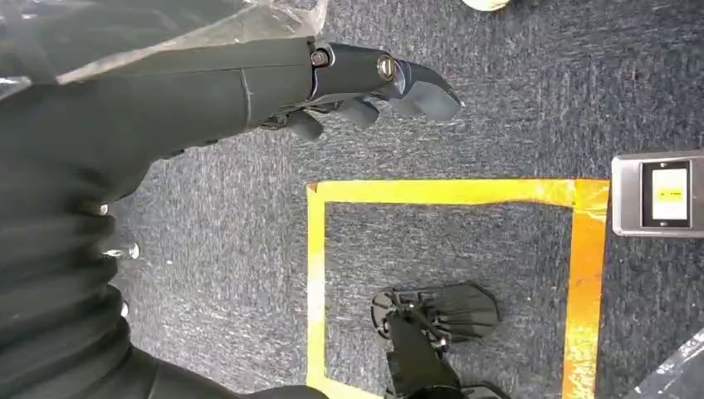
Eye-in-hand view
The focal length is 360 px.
Along the viewing direction, how far away is the yellow tape square seen at (449, 194)? Answer: 667 mm
Compute the norm of the vector from the yellow tape square seen at (449, 194) to the point at (647, 64). Answer: 348 mm
Depth estimate for the point at (647, 64), please. Answer: 517 mm
Looking at this photo, what's the depth of the point at (658, 41)? Answer: 509 mm
